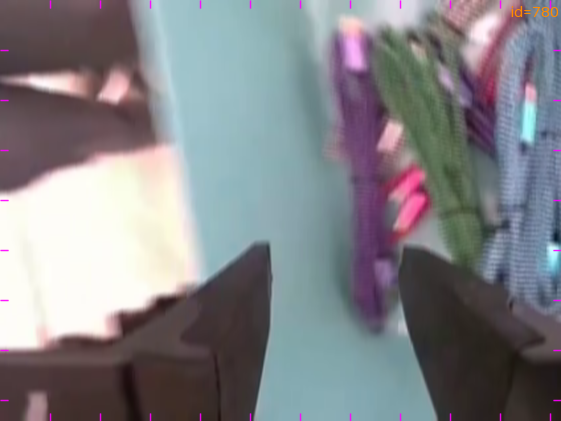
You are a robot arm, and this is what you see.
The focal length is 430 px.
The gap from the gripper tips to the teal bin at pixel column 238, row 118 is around 0.119 m.
